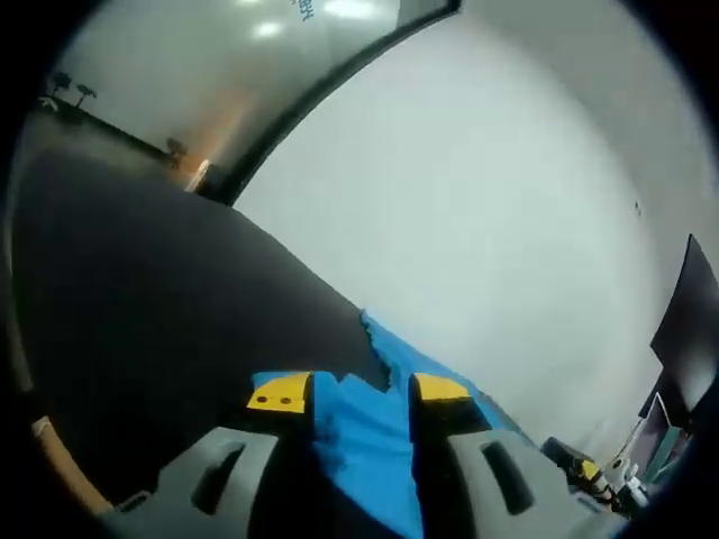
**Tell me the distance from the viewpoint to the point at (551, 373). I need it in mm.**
The point at (551, 373) sits about 747 millimeters away.

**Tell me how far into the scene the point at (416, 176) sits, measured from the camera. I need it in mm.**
Close to 702 millimeters.

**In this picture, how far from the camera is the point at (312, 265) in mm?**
The depth is 714 millimeters.

